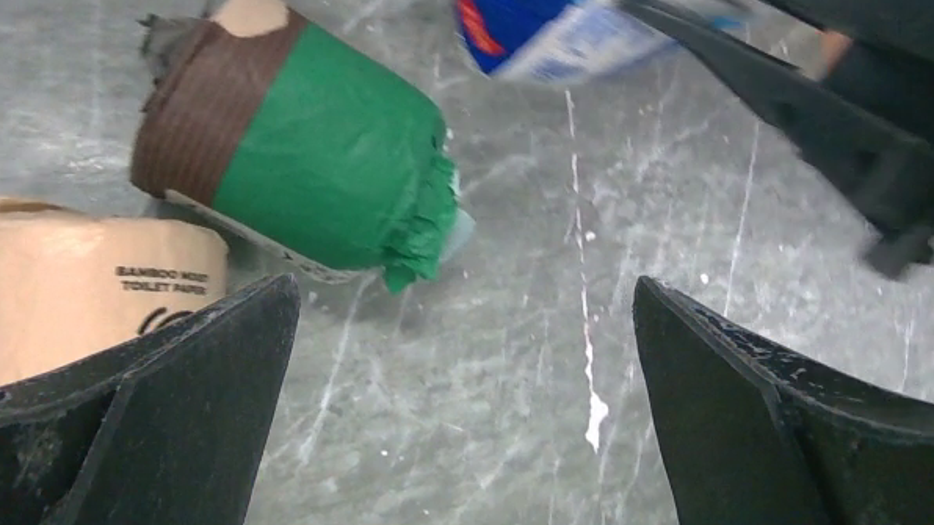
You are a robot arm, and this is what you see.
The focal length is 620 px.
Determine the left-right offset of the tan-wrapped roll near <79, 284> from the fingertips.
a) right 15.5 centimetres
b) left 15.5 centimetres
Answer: b)
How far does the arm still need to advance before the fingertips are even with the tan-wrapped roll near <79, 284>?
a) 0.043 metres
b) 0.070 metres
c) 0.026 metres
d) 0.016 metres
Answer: a)
